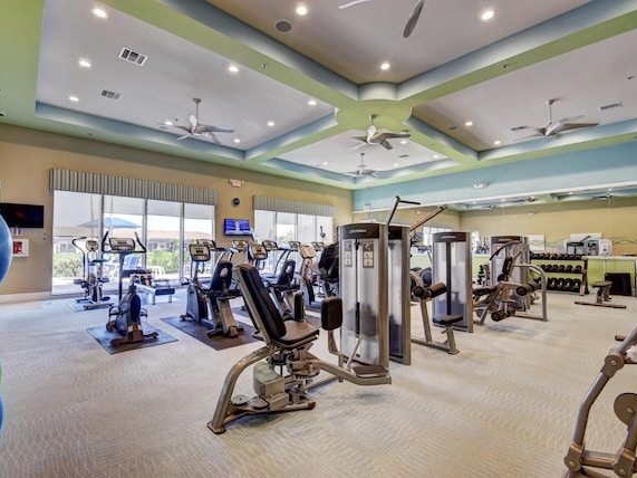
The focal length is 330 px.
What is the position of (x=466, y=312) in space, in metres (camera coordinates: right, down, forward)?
(2.22, 1.09, 4.94)

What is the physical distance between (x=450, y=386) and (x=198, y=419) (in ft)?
7.28

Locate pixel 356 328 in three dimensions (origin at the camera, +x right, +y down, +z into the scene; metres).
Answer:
(0.40, 0.95, 3.50)

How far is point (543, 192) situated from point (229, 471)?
391 inches

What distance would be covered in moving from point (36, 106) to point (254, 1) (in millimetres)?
5441

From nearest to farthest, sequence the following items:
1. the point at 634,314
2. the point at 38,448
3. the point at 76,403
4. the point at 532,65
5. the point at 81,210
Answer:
the point at 38,448, the point at 76,403, the point at 532,65, the point at 634,314, the point at 81,210

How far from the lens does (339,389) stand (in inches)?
119

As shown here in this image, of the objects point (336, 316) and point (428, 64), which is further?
point (428, 64)

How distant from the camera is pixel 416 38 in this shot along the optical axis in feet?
14.9

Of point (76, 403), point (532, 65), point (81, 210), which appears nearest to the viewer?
point (76, 403)

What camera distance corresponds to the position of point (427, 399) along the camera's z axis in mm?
2837

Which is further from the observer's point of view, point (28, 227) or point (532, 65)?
point (28, 227)

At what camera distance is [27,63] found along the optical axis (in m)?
4.64

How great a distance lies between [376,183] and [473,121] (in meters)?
5.77

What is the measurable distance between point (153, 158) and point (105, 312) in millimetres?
4496

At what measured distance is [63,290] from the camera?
25.9 ft

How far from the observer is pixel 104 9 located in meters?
3.95

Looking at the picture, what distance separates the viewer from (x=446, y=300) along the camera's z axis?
513 centimetres

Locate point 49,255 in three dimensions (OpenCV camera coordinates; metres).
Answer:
(-6.13, 0.37, 7.59)

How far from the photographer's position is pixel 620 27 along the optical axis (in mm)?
3836

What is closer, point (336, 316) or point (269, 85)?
point (336, 316)

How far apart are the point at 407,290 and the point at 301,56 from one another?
3.75m

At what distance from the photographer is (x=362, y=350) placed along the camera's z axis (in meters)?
3.50
